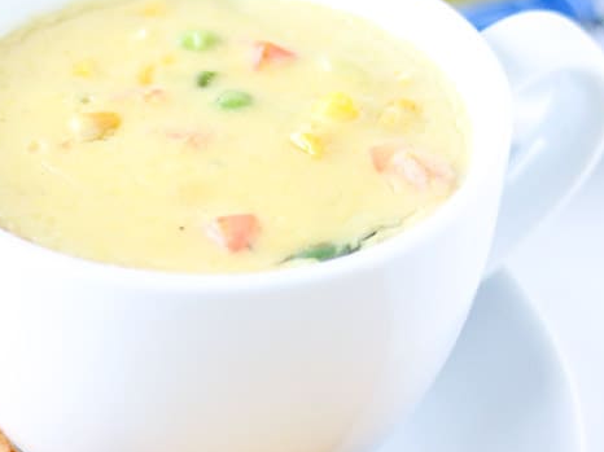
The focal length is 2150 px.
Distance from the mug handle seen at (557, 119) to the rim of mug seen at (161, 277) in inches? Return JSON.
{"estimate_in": 4.3}
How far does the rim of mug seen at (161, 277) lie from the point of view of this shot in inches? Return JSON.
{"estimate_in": 14.3}
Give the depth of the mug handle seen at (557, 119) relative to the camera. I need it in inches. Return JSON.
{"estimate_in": 16.9}
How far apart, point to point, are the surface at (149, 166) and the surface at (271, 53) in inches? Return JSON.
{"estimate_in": 1.7}
